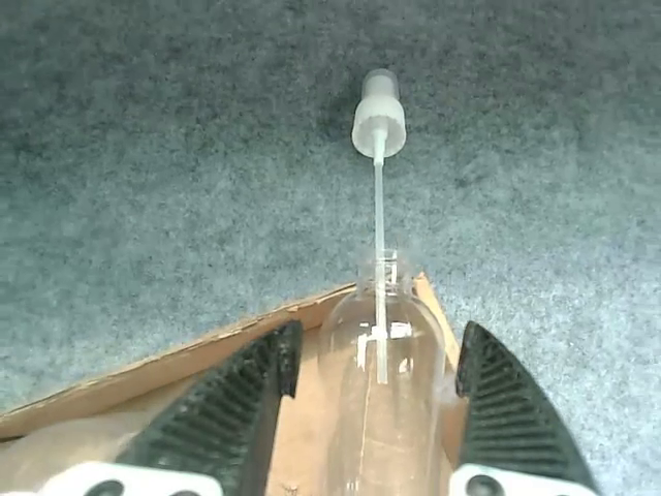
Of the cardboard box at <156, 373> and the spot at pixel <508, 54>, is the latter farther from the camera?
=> yep
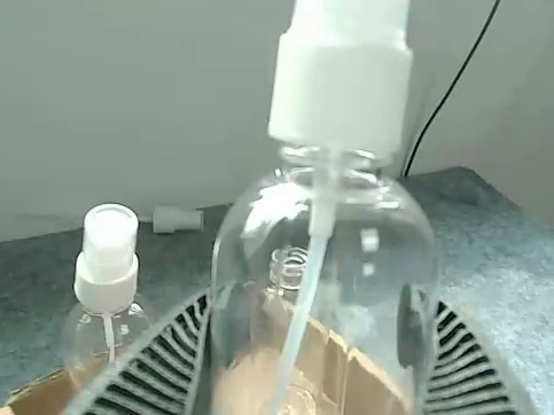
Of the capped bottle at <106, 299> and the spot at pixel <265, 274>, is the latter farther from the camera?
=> nope
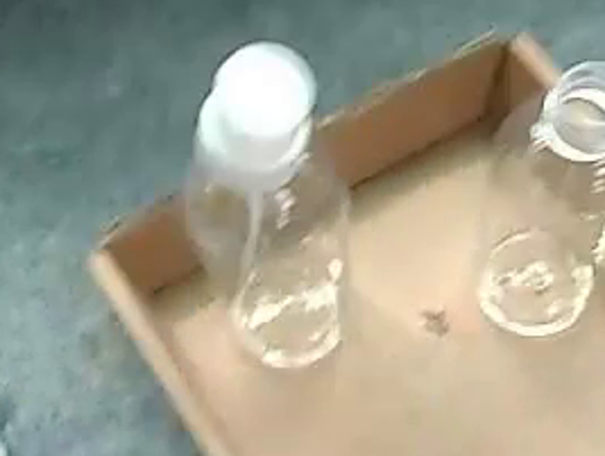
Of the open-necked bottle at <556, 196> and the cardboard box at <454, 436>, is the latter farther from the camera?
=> yep
